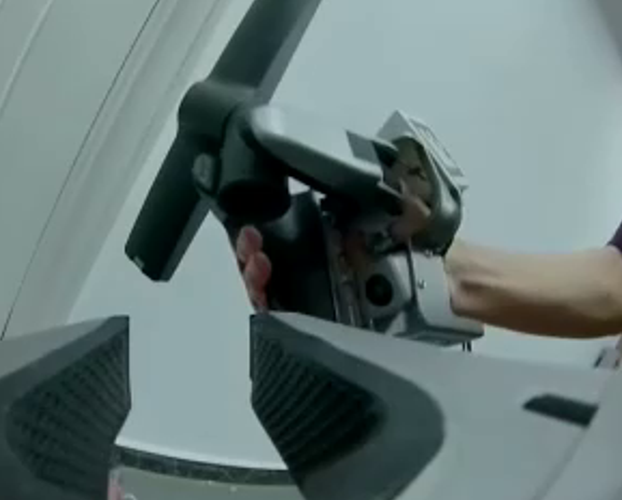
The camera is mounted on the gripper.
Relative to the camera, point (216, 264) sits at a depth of 0.61 metres.
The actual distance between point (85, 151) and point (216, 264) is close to 0.32 metres.
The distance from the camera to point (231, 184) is 0.16 metres.
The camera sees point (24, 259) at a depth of 0.43 metres.
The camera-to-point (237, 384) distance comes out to 0.79 metres.
